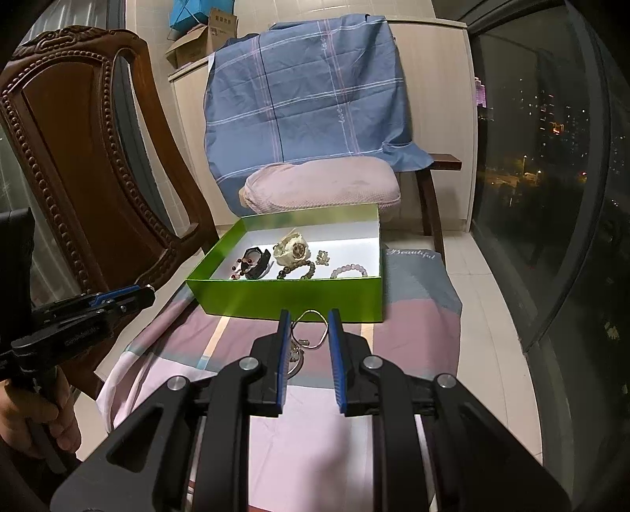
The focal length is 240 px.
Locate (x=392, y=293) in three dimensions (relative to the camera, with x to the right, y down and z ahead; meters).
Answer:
(0.110, 0.051, 0.316)

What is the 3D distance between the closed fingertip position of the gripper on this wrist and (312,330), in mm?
176

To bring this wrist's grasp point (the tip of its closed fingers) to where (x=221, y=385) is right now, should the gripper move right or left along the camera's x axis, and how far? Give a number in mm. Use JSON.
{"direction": "left", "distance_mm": 29}

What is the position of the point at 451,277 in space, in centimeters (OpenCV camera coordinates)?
(58.7, 9.1, 89.4)

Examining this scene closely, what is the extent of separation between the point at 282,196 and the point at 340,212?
151 millimetres

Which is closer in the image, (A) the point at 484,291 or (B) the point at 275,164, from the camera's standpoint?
(B) the point at 275,164

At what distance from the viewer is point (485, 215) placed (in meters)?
0.955

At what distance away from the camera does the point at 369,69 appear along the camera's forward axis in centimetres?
77.8

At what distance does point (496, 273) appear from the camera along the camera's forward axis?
827 mm

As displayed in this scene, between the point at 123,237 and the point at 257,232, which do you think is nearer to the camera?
the point at 123,237

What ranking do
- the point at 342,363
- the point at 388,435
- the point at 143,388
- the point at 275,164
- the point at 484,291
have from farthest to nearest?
the point at 484,291 → the point at 275,164 → the point at 143,388 → the point at 342,363 → the point at 388,435

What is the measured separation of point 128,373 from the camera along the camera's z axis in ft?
0.777

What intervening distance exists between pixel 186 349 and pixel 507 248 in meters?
1.091

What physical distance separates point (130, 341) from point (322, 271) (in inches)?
13.31

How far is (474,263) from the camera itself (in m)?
0.932

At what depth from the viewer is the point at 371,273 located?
0.359 metres

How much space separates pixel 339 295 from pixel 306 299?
40 millimetres

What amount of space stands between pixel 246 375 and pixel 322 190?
0.466 meters

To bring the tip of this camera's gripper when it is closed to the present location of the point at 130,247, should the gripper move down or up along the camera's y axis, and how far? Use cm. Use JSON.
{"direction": "up", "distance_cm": 4.9}

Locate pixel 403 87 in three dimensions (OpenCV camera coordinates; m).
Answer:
(0.385, -0.707, 0.785)

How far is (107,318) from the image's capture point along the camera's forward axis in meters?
0.119

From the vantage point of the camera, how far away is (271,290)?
28.7 cm

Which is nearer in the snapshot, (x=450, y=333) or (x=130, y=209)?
(x=450, y=333)

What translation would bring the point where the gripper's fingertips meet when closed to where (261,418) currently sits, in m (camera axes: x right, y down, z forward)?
(-0.053, 0.131, 0.076)

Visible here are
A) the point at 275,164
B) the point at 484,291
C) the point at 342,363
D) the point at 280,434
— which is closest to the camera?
the point at 342,363

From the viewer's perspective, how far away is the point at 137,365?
254 millimetres

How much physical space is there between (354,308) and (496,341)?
0.697 metres
